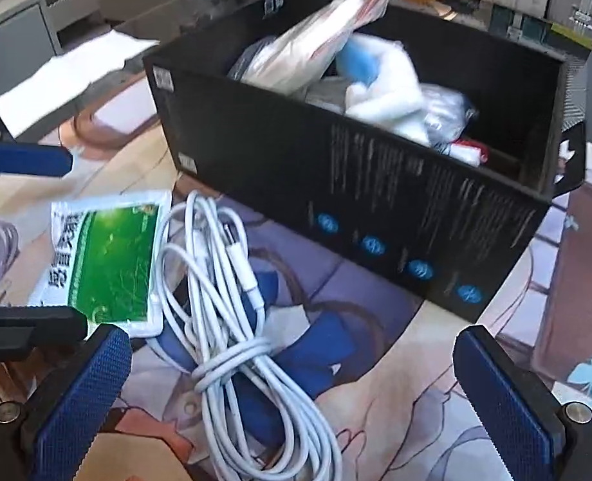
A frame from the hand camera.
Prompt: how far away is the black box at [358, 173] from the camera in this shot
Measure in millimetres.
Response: 132 mm

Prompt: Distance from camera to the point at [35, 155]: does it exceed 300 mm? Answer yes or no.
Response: No

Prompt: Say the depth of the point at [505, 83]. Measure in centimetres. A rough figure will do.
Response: 18 cm

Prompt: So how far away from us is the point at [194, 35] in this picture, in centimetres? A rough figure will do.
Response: 18 cm

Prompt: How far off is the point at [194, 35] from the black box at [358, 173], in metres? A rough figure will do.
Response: 0.12 m

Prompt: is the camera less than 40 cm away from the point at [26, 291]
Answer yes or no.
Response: Yes

